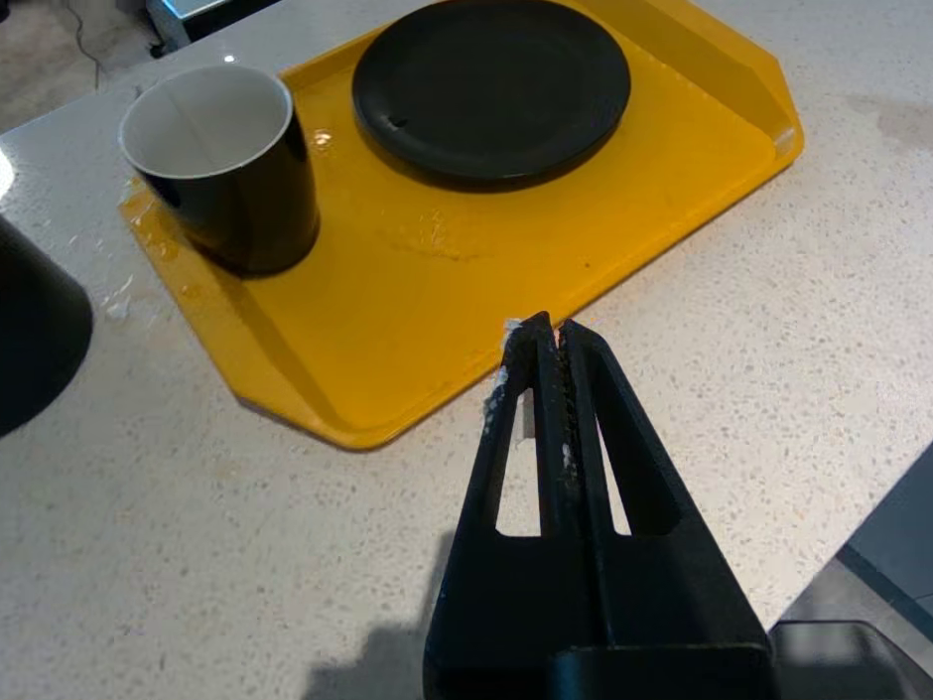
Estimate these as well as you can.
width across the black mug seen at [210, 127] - 8.2 cm
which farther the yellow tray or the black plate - the black plate
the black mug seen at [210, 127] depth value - 37.7 cm
